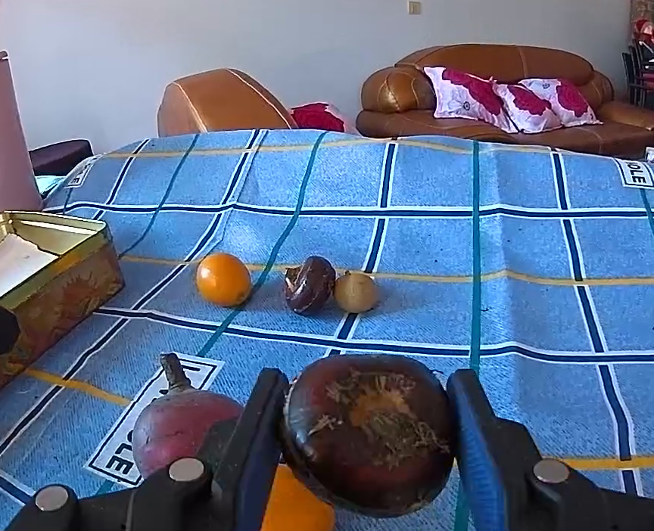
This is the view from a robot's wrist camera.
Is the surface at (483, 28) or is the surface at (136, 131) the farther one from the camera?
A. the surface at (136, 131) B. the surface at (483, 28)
B. the surface at (483, 28)
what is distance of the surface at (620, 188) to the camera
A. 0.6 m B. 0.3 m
B. 0.3 m
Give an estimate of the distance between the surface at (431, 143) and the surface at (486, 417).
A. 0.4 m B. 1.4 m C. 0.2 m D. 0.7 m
A. 0.4 m
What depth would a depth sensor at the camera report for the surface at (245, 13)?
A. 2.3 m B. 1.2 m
A. 2.3 m
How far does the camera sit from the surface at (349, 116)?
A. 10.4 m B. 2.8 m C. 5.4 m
B. 2.8 m
